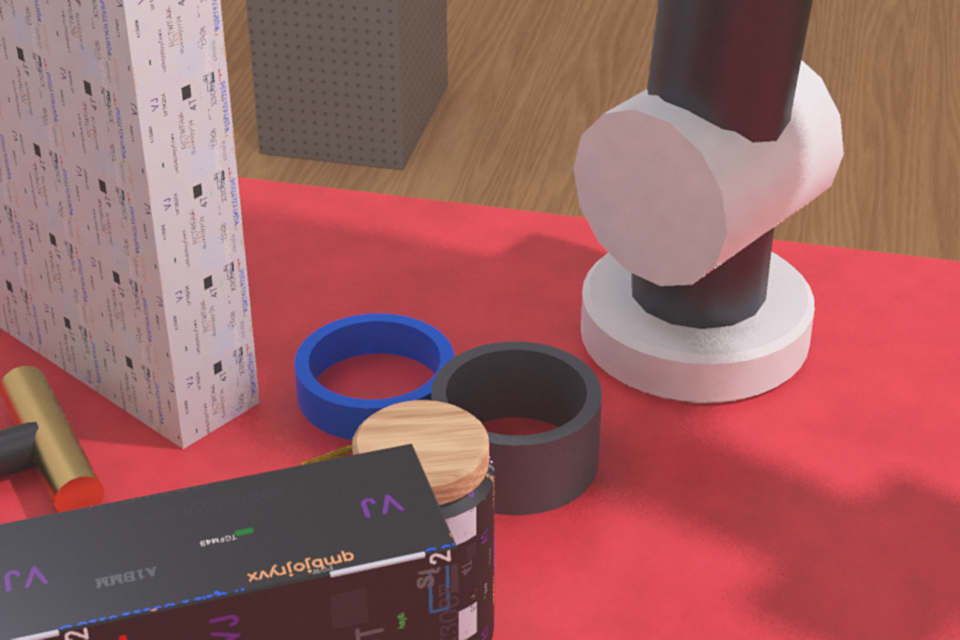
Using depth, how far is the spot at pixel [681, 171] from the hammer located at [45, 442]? 371 millimeters
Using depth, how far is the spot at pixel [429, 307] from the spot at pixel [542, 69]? 2346 millimeters
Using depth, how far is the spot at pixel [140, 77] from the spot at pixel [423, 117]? 2316 millimeters
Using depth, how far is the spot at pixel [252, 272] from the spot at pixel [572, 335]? 215 millimeters
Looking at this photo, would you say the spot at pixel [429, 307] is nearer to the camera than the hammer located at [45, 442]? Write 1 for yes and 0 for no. 0
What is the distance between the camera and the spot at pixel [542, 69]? 3353 millimeters
